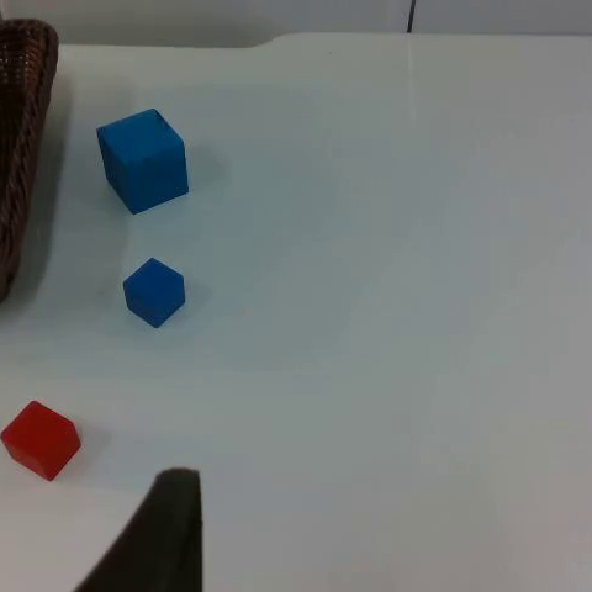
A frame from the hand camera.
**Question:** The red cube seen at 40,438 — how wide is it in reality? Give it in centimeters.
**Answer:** about 4.0cm

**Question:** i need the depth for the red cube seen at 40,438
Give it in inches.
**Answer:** about 16.3in

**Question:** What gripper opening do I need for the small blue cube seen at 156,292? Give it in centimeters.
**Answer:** about 4.1cm

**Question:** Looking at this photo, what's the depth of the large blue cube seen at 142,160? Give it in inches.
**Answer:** about 21.1in

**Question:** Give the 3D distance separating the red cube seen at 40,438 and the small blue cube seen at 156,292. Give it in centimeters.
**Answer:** about 12.1cm

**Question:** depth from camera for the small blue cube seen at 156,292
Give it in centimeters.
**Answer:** about 48.2cm

